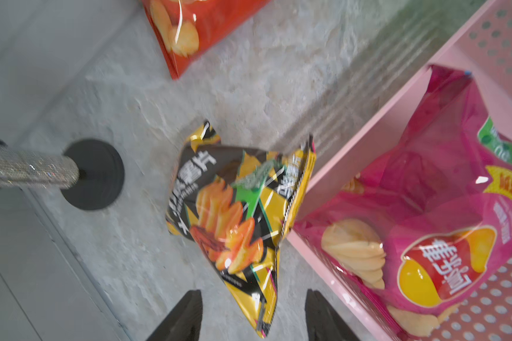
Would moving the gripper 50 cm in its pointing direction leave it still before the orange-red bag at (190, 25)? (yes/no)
no
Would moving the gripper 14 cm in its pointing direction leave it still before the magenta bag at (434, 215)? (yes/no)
no
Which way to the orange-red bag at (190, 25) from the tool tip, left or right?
left
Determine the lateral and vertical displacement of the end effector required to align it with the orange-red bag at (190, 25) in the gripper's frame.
left by 86 mm, up by 146 mm
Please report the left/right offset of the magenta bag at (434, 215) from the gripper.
right by 158 mm
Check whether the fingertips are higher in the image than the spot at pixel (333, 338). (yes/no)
yes
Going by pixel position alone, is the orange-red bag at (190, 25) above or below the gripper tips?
above
